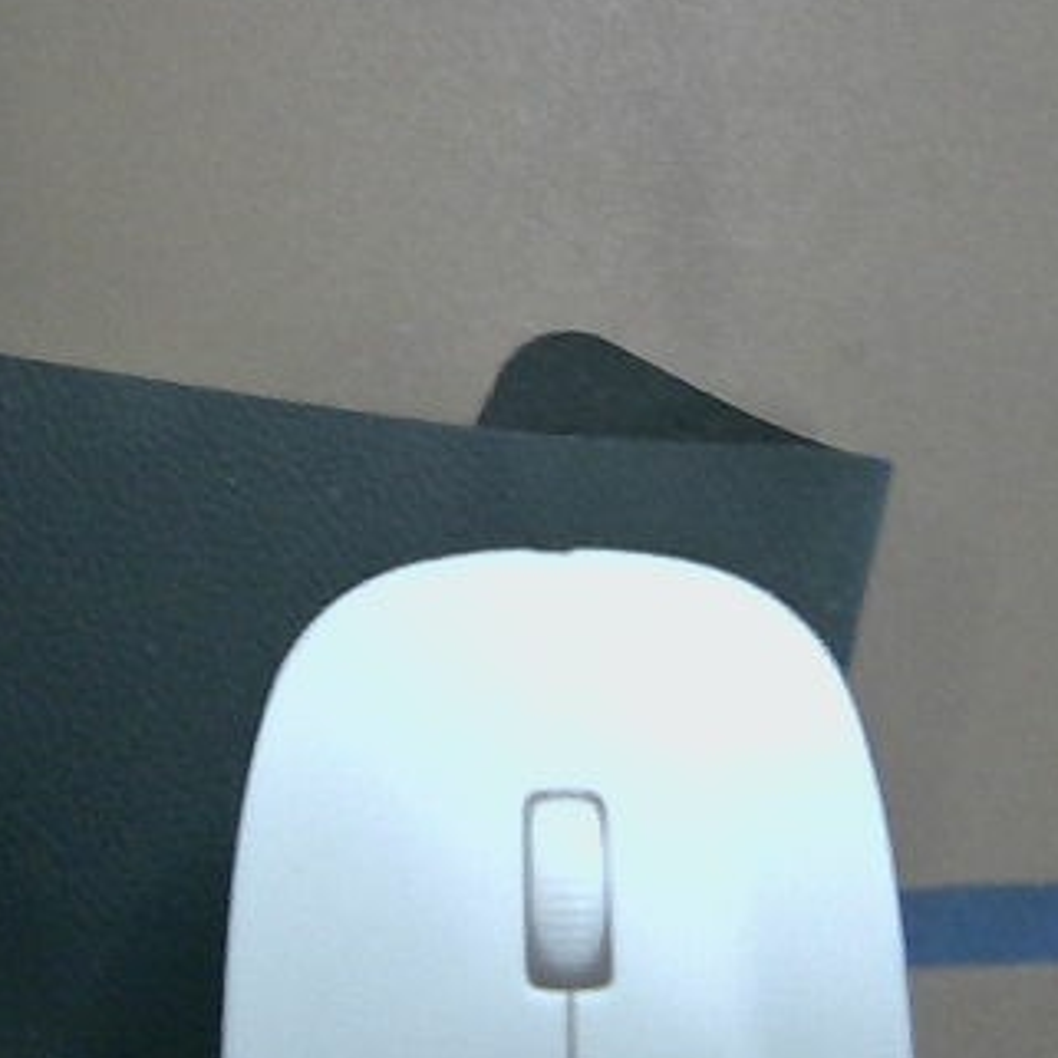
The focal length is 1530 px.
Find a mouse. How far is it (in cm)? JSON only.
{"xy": [568, 917], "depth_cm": 12.8}
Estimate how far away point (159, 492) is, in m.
0.187
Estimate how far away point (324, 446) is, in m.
0.190
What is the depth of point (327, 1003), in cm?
12.6
